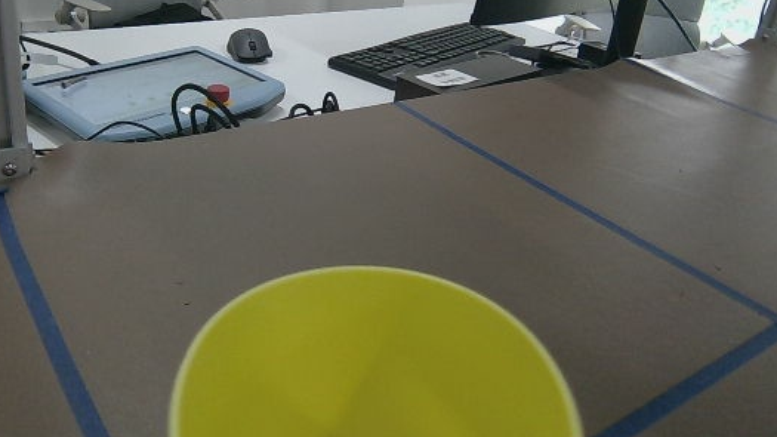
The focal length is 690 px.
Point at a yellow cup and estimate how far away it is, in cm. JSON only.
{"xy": [363, 382], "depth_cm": 15.6}
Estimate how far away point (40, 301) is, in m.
0.39
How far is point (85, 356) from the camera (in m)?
0.36
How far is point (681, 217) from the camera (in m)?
0.55
